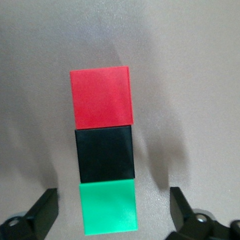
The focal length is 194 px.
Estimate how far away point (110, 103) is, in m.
0.110
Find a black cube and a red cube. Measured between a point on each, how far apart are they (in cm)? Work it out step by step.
Black cube: pixel (104, 154), depth: about 11.5 cm
Red cube: pixel (101, 97), depth: about 11.0 cm
Gap across the image: about 3.3 cm
Depth gap = 11.5 - 11.0 = 0.5 cm
Distance = sqrt(gap across the image^2 + depth gap^2) = sqrt(3.3^2 + 0.5^2) = 3.3 cm
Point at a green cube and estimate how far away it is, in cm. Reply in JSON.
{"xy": [109, 206], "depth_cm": 12.0}
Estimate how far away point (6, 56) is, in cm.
14.3
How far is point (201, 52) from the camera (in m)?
0.148
